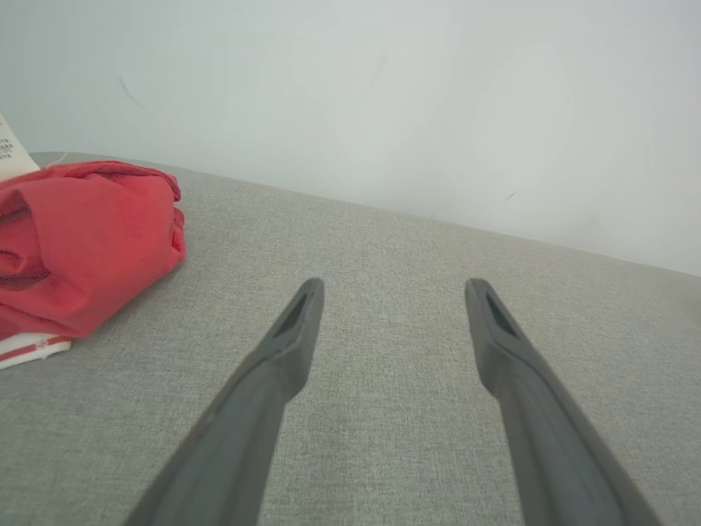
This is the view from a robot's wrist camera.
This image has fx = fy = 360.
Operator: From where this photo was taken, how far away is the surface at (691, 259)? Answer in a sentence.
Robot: The camera sees the surface at (691, 259) at a depth of 25.3 inches.
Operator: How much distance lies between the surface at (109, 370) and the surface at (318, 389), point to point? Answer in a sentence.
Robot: Measured in 3D, the distance from the surface at (109, 370) to the surface at (318, 389) is 4.1 inches.
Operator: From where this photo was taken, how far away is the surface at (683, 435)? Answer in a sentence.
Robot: The scene depth at the surface at (683, 435) is 8.7 inches.
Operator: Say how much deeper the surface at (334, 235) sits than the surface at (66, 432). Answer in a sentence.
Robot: The surface at (334, 235) is farther from the camera than the surface at (66, 432) by 6.4 inches.
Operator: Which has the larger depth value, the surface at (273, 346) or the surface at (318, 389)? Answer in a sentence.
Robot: Checking the surface at (273, 346) against the surface at (318, 389), the farther from the camera turns out to be the surface at (318, 389).
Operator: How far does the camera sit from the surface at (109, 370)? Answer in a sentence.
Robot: The distance from the camera to the surface at (109, 370) comes out to 7.4 inches.
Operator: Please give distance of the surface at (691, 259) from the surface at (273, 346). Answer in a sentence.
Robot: The Euclidean distance from the surface at (691, 259) to the surface at (273, 346) measures 35.8 inches.
